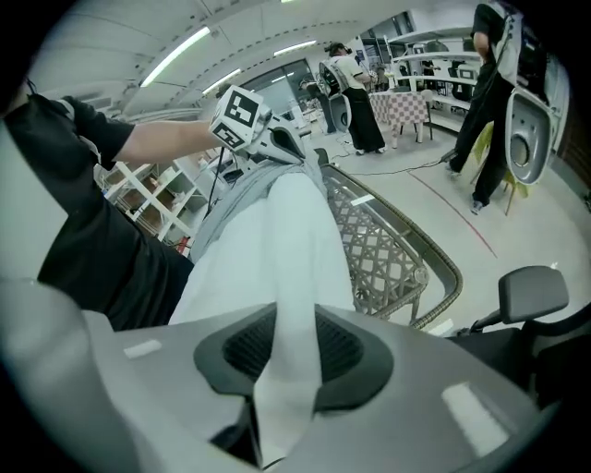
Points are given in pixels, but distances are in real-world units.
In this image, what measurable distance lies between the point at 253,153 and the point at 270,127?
0.06 m

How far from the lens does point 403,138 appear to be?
1.69m

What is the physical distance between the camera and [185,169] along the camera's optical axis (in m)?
2.07

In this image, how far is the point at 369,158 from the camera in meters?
1.67

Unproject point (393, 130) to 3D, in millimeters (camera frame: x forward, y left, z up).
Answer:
(1373, -1330, 1440)

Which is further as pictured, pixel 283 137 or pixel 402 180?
pixel 402 180

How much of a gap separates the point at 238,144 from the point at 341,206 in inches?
12.38

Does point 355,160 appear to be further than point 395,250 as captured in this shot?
Yes

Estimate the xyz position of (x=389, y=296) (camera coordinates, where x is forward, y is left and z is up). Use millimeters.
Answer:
(219, -174, -109)

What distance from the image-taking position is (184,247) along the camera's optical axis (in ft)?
5.75

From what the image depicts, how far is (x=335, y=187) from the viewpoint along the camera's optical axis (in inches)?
18.44

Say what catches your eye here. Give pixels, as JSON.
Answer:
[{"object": "pillowcase", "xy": [244, 180]}, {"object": "pillow", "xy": [277, 239]}]

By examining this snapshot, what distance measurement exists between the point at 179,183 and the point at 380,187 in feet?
10.68

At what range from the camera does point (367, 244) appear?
29.9cm

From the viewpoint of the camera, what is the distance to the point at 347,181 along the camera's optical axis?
453 mm

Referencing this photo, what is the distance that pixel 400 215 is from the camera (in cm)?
29.3

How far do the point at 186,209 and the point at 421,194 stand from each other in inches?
151.14
